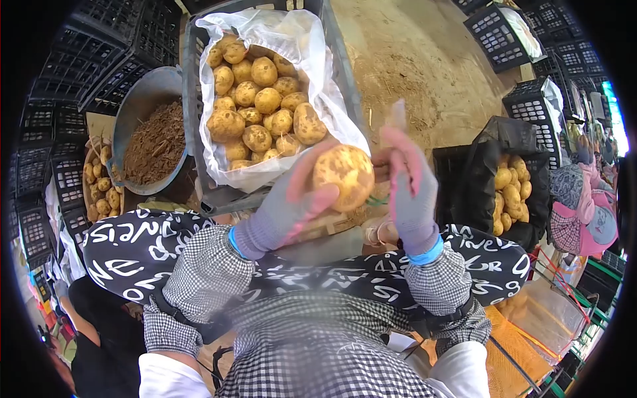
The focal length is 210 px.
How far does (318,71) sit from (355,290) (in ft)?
1.362

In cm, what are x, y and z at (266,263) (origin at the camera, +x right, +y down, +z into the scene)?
(-10.9, 11.9, 37.9)

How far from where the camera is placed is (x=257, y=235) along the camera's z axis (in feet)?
0.733

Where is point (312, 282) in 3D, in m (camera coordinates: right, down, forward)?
(-0.018, 0.147, 0.361)

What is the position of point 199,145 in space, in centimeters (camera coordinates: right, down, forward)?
(-24.9, -11.6, 34.8)

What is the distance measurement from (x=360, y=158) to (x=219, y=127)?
32.6 centimetres

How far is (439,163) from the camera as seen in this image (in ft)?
2.177

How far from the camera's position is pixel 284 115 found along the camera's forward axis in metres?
0.414

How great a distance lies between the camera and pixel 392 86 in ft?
1.995

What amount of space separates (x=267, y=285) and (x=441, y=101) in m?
0.840

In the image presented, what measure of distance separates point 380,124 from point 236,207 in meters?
0.514

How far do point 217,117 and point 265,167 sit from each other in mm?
175

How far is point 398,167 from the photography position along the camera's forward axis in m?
0.233

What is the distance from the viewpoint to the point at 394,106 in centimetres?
62.0

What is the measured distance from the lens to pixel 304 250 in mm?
483

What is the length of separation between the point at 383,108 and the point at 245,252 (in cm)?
62.0

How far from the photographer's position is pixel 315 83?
1.079 ft

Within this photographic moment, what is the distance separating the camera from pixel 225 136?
1.313 feet
